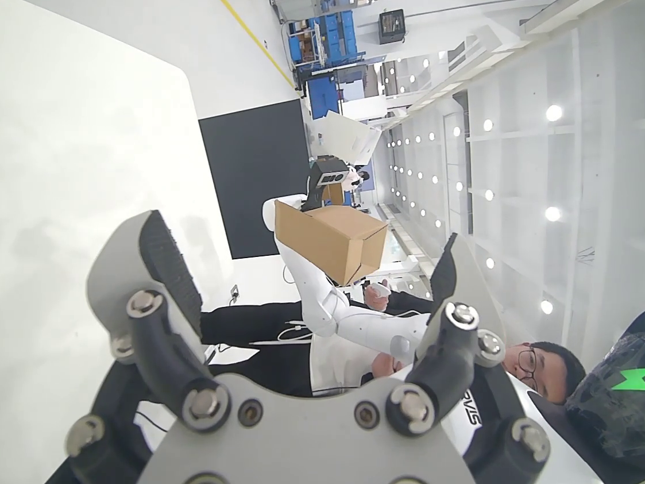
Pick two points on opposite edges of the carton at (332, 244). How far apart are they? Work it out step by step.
Physical size ≈ 17.5 cm
Edge pixels: (280, 241), (384, 248)
Size in pixels = √((384 - 280)² + (248 - 241)²) = 104 px
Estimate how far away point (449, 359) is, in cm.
6.5
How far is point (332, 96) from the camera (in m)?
5.973
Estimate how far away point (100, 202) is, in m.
0.437
